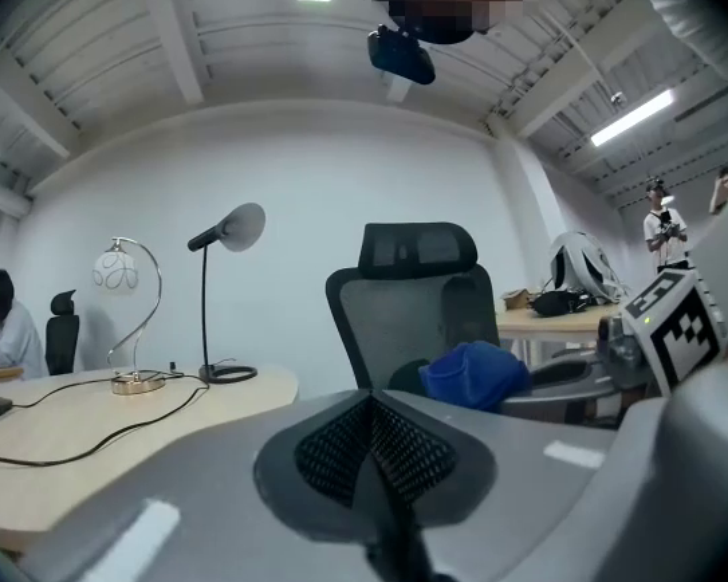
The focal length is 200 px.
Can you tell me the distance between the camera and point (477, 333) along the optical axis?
471 mm

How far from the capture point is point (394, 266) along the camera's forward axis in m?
0.47

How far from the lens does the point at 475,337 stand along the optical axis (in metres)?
0.47

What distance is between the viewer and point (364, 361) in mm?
421

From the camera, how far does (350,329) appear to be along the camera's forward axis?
0.43 metres

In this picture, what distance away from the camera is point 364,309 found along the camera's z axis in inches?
17.54

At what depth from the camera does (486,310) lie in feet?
1.61

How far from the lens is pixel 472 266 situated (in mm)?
511
